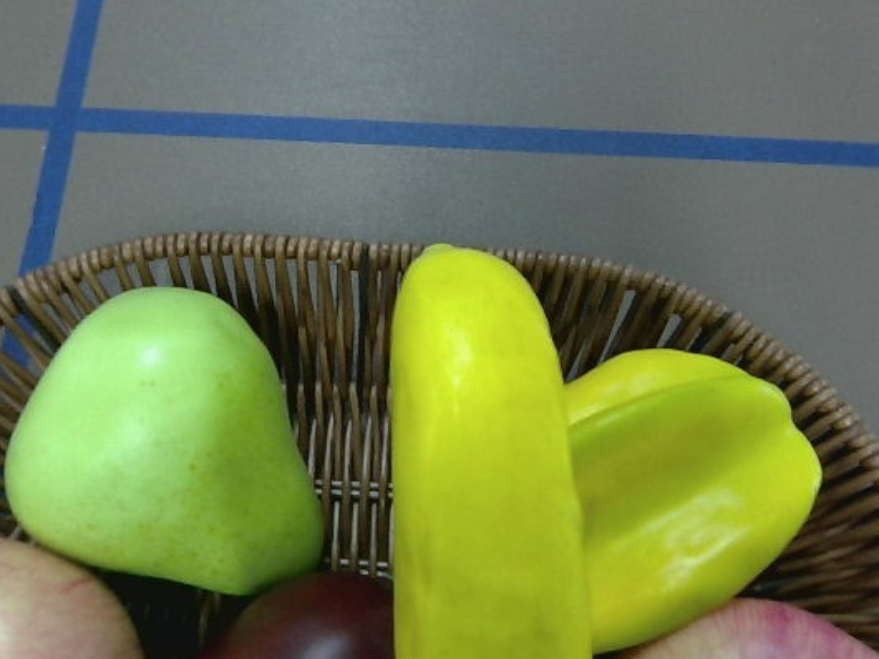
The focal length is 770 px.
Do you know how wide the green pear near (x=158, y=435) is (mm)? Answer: The green pear near (x=158, y=435): about 69 millimetres.
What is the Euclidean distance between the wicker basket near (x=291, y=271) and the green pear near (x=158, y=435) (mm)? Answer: Somewhere around 73 millimetres.
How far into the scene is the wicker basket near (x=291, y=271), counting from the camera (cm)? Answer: Estimated at 23.2 centimetres.
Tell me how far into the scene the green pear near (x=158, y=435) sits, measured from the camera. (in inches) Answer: Roughly 6.9 inches from the viewpoint.
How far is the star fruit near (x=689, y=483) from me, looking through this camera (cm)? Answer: It's 17.2 centimetres away.
